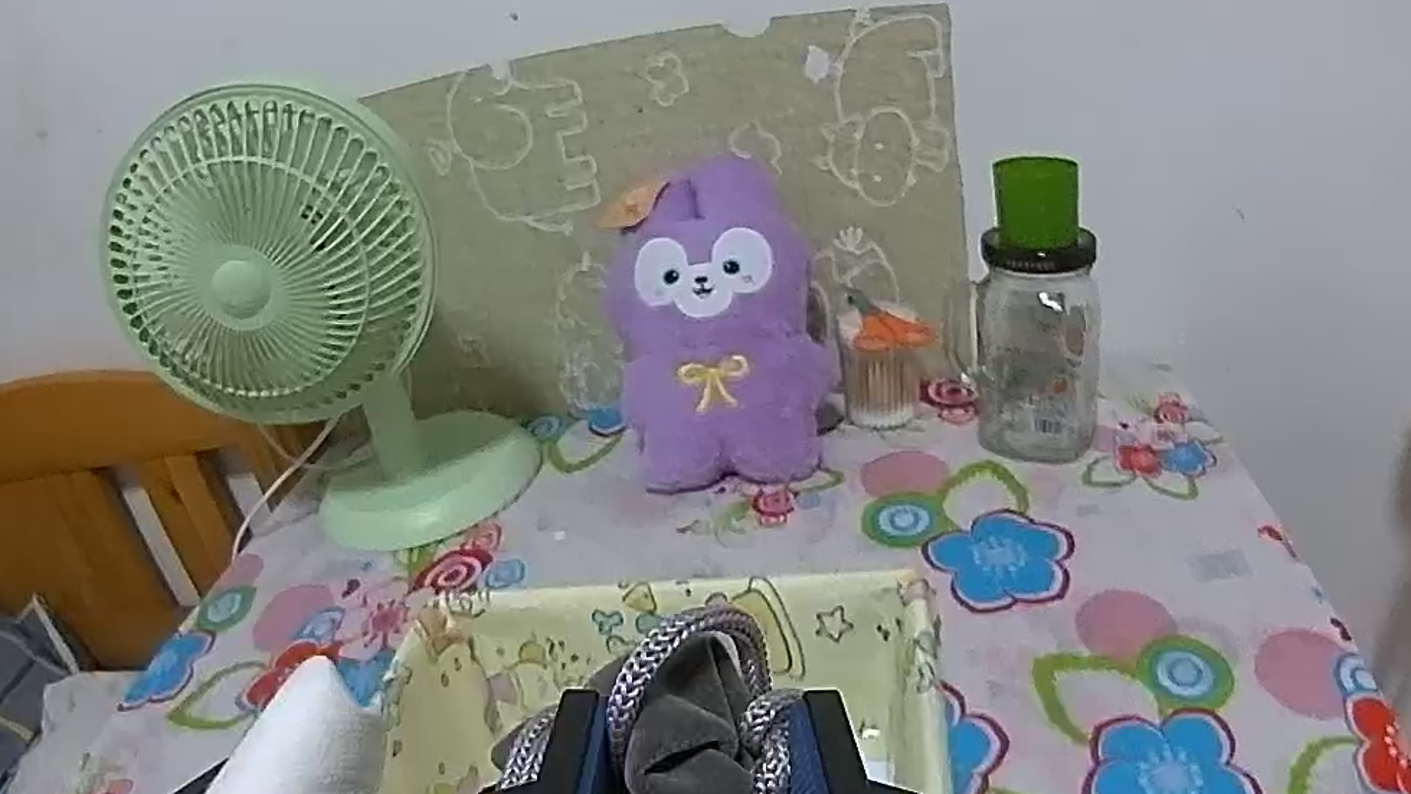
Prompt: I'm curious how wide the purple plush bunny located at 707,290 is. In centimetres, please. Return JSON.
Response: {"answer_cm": 12.3}

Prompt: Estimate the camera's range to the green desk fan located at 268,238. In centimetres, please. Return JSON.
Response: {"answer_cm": 42.6}

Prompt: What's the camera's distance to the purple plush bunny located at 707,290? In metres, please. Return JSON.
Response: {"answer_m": 0.557}

